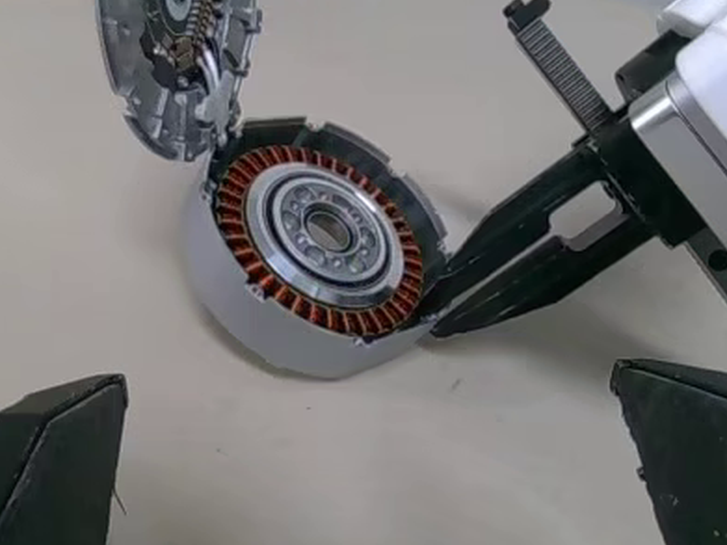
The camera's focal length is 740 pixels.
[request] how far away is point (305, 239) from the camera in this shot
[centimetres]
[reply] 22.5
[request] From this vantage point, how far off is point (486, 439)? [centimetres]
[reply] 21.9
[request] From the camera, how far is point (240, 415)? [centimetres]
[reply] 20.6
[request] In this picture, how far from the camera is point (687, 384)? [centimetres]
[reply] 9.0
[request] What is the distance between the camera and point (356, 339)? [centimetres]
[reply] 21.1
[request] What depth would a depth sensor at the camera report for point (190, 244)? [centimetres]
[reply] 21.4
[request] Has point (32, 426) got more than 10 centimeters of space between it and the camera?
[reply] Nope.
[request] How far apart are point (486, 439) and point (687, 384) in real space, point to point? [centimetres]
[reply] 13.4
